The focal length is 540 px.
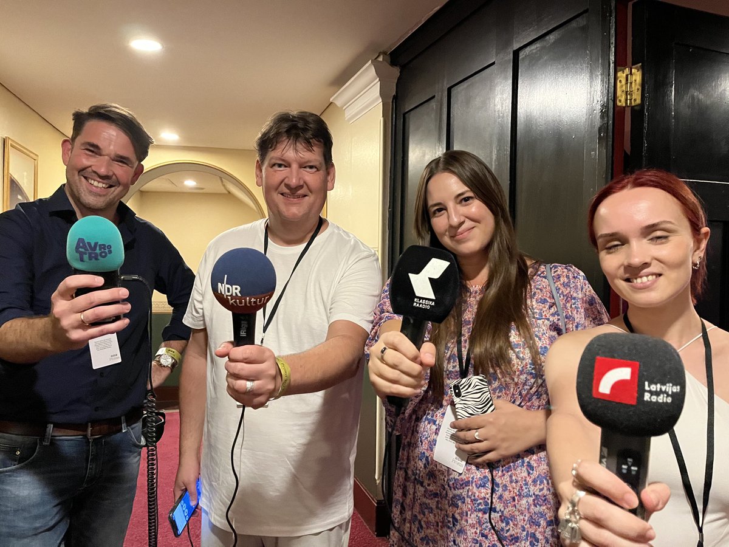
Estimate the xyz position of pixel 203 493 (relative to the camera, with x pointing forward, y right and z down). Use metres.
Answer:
(1.53, -0.46, 0.63)

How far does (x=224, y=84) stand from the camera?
13.2 feet

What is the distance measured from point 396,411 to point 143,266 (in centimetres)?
114

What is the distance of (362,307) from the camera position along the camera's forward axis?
142 cm

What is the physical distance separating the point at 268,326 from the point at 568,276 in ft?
2.60

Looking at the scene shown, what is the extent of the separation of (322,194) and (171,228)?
10352 millimetres

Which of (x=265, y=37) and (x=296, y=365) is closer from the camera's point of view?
(x=296, y=365)

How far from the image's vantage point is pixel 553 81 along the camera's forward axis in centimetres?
193

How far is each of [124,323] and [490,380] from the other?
0.84 m

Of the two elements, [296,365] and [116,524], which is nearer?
[296,365]

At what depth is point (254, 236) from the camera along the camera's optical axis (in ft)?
5.22

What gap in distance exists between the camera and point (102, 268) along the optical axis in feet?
3.74

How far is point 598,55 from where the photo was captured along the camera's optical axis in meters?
1.70

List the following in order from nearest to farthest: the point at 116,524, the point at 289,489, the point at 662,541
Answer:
the point at 662,541, the point at 289,489, the point at 116,524

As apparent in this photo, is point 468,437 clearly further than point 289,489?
No

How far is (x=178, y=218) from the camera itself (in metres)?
11.2

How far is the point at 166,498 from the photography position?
12.1 feet

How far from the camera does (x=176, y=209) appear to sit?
36.7 ft

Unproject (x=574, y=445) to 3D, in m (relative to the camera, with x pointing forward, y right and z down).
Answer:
(0.93, 0.37, 0.30)

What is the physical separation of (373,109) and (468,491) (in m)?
2.82

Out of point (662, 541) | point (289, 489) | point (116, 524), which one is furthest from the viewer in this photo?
point (116, 524)

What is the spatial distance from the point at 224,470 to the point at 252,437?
116mm

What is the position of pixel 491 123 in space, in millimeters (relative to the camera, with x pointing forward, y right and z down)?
(2312, 546, -646)
